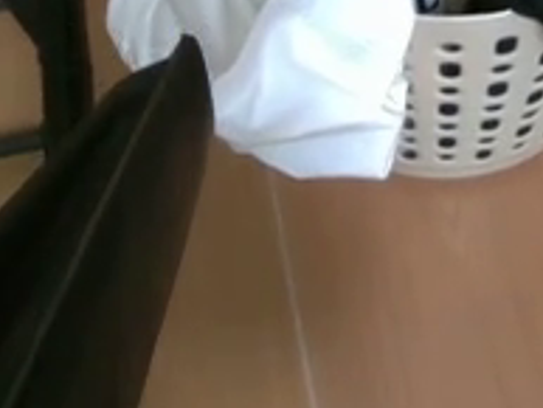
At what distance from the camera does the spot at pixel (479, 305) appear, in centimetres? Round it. 78 cm
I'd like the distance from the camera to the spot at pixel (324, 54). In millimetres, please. 513 mm
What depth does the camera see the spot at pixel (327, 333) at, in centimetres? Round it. 80 cm
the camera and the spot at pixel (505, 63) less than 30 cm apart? nope
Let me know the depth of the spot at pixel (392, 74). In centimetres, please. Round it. 53 cm
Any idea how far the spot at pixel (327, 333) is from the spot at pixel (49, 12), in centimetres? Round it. 42 cm
